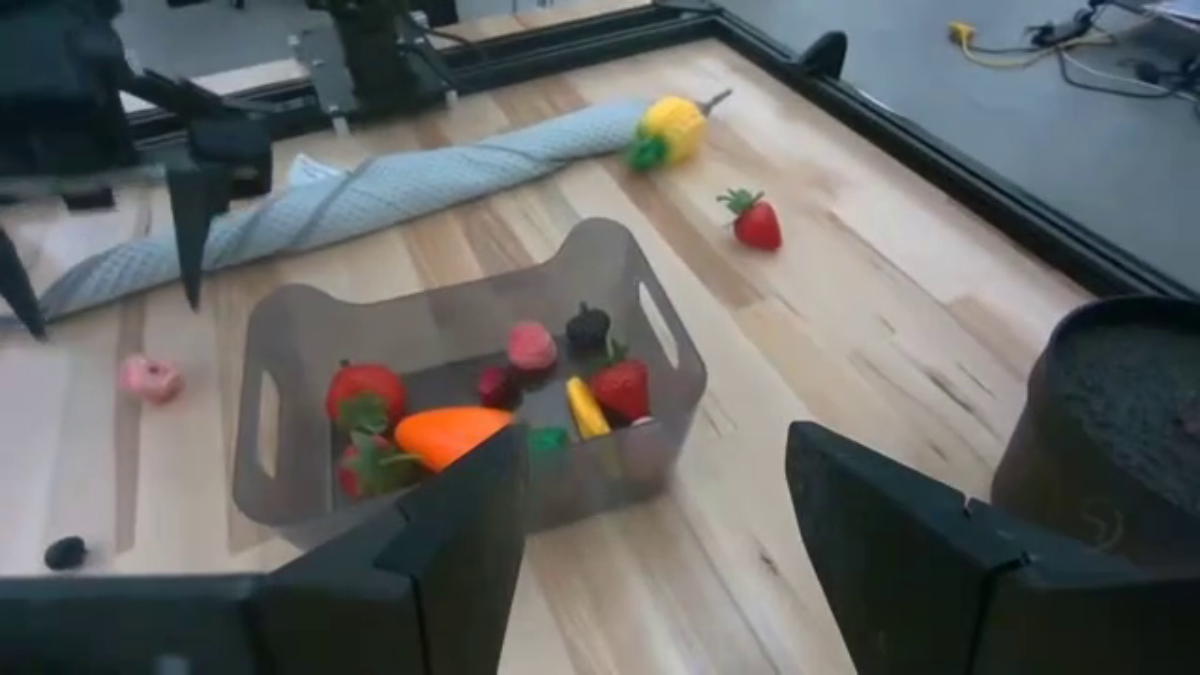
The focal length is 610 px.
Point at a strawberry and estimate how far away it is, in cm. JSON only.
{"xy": [756, 224], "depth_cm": 42.4}
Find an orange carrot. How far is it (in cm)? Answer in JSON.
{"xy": [439, 432], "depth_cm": 29.9}
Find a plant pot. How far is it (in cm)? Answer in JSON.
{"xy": [1097, 475], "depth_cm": 23.2}
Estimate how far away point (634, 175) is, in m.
0.503
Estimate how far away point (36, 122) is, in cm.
29.0
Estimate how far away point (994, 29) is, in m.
2.723
